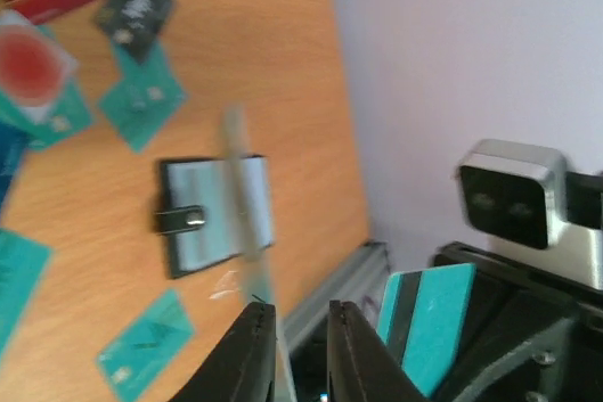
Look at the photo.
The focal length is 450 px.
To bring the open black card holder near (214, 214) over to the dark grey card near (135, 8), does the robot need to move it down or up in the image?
Up

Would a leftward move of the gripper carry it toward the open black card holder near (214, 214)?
Yes

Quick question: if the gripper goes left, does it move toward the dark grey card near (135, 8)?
Yes

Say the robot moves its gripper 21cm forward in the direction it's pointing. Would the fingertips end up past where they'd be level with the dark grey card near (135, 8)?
No

